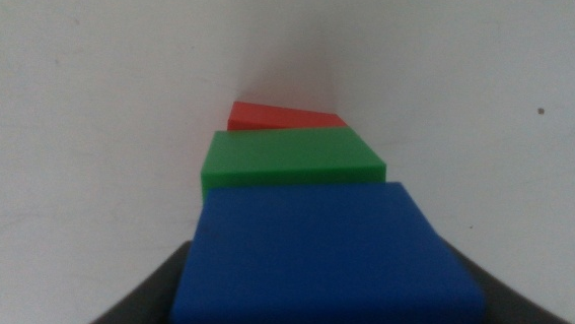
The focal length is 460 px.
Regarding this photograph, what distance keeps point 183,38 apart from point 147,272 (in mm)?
118

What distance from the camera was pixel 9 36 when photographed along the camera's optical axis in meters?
0.208

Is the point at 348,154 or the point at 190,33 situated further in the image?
the point at 190,33

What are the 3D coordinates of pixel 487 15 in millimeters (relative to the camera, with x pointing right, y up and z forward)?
(96, 70, 217)

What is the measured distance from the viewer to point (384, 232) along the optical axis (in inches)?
4.60

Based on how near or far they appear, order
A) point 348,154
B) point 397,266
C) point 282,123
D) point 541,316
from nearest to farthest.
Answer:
point 541,316 < point 397,266 < point 348,154 < point 282,123

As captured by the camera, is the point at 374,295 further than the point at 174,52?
No

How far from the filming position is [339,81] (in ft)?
0.724

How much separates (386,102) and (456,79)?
0.036 meters

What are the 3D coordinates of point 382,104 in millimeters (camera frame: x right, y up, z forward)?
(47, 29, 224)

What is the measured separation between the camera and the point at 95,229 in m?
0.231

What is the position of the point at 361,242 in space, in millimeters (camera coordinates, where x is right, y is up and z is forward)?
(18, -20, 112)

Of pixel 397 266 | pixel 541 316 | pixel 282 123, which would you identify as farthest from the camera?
pixel 282 123

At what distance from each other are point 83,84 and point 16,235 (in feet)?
0.268

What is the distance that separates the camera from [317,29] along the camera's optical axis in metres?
0.215

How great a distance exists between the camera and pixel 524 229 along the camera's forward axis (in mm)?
244

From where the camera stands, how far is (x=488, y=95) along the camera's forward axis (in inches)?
8.91

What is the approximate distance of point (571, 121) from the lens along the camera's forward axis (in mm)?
232

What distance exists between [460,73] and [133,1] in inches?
6.19

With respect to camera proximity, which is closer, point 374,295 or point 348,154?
point 374,295

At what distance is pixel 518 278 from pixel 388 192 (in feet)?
0.507

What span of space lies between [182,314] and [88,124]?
0.518ft

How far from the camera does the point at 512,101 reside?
0.746ft
